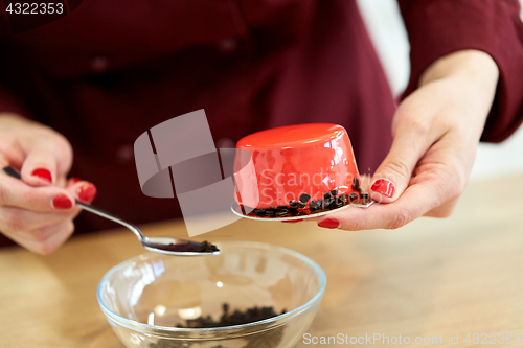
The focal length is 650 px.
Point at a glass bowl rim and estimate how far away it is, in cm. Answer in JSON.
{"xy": [224, 328], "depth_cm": 37.0}
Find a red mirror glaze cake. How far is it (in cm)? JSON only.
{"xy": [296, 168], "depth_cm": 41.0}
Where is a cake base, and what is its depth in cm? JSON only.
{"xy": [298, 215], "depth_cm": 40.4}
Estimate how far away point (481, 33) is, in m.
0.510
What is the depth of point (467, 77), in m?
0.483
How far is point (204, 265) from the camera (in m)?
0.486
